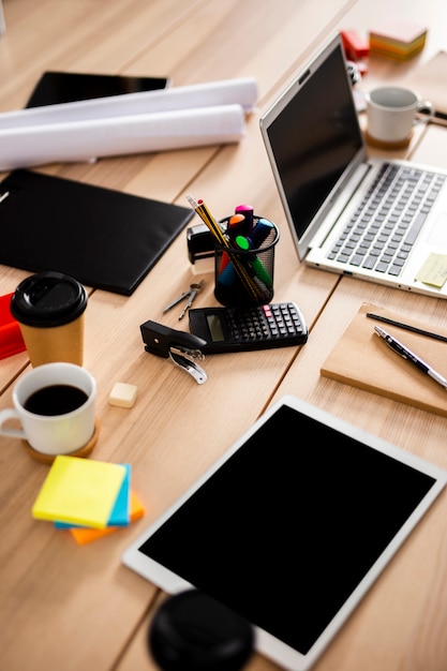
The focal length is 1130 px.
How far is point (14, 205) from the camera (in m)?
1.52
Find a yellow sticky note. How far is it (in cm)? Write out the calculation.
Location: (79, 491)
Edges: (33, 505), (123, 478)
Span in pixels = sqrt((123 - 33)^2 + (505 - 478)^2) = 94 px
Actual span: about 9.2 cm
Depth = focal length * actual span / span in pixels = 1130 * 9.2 / 94 = 110.6 cm
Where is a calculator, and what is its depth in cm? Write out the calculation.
Location: (249, 327)
Edges: (190, 329), (306, 326)
Span in pixels = sqrt((306 - 190)^2 + (329 - 326)^2) = 116 px
Actual span: about 13.3 cm
Depth = focal length * actual span / span in pixels = 1130 * 13.3 / 116 = 129.6 cm
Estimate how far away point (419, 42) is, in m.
1.87
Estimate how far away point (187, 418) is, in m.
1.22
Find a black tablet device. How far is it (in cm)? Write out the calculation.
Location: (88, 87)
Edges: (32, 91), (168, 80)
Span in pixels = sqrt((168 - 32)^2 + (91 - 80)^2) = 136 px
Actual span: about 21.2 cm
Depth = focal length * actual span / span in pixels = 1130 * 21.2 / 136 = 176.1 cm
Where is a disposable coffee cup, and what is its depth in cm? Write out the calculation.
Location: (50, 317)
Edges: (42, 272), (59, 360)
Span in pixels = sqrt((59 - 42)^2 + (360 - 272)^2) = 90 px
Actual span: about 9.4 cm
Depth = focal length * actual span / span in pixels = 1130 * 9.4 / 90 = 118.0 cm
